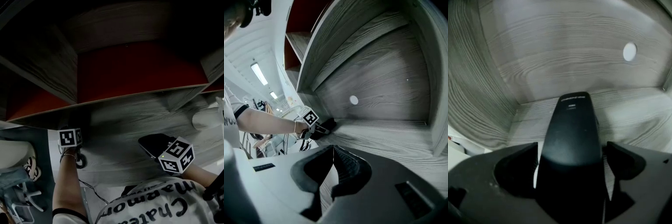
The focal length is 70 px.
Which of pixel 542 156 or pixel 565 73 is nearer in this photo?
pixel 542 156

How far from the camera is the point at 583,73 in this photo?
14.6 cm

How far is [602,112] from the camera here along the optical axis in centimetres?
14.0

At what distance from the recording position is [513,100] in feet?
0.573

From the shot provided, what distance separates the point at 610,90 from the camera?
0.176 m

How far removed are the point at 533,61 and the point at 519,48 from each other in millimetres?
37

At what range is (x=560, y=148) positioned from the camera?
75 mm

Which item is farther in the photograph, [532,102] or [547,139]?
[532,102]

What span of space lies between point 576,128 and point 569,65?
124mm

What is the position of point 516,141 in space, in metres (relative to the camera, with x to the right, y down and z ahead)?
(-0.088, 0.058, 0.137)

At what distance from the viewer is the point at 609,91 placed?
6.94 inches

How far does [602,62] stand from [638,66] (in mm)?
132

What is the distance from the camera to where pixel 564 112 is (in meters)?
0.100

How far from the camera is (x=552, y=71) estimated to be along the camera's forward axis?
143mm

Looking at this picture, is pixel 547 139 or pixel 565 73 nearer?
pixel 547 139

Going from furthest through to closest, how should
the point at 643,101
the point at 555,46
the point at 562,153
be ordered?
the point at 643,101 > the point at 555,46 > the point at 562,153

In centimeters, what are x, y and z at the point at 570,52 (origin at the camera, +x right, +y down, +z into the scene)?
(1.5, -11.1, 11.4)

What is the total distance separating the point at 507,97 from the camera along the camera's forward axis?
15.6 centimetres

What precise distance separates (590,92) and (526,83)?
159 mm

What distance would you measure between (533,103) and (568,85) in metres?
0.104

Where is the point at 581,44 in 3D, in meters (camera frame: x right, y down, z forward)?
(0.032, -0.124, 0.100)

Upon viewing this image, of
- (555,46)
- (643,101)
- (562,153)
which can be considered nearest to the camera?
(562,153)

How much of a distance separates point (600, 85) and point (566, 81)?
92 mm
